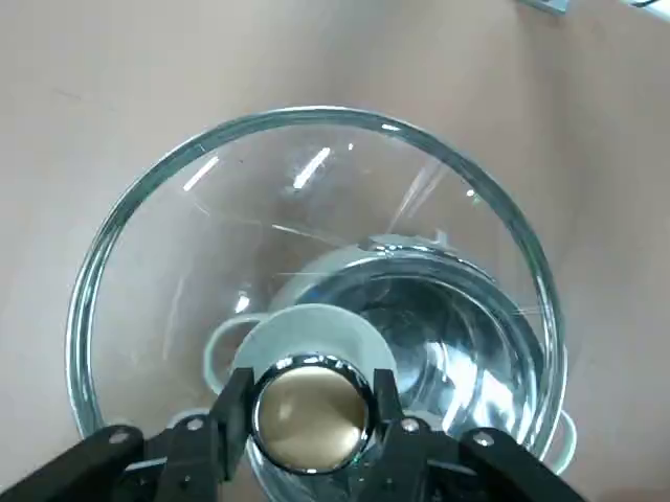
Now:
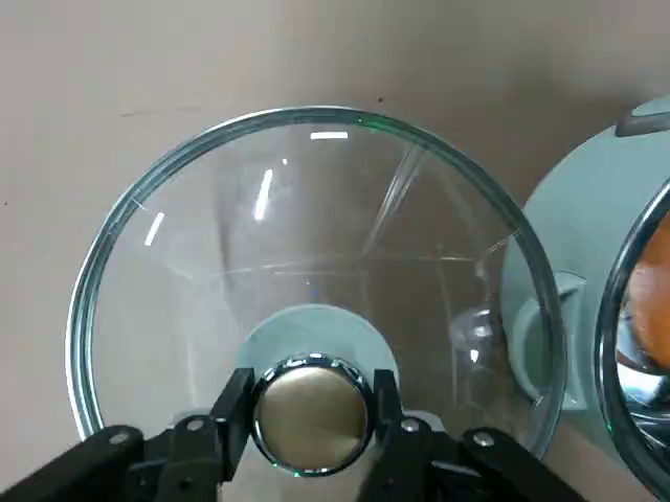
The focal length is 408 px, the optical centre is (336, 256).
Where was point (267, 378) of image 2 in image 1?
moved
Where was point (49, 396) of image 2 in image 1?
out of view
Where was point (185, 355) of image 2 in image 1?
[18, 278]
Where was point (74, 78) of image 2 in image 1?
[31, 50]
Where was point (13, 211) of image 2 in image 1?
out of view
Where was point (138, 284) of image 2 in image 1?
[7, 211]
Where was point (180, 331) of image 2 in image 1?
[23, 259]
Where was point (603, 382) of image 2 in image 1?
hidden
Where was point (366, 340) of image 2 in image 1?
moved
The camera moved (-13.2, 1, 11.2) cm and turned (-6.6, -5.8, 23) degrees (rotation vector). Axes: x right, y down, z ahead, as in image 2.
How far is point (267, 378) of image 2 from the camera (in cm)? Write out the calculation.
Same point in image 1: it moved, so can't triangulate
Depth ~ 13.3 cm
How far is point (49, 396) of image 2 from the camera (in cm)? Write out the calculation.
Same point in image 1: out of view, so can't triangulate
Depth ~ 33.8 cm
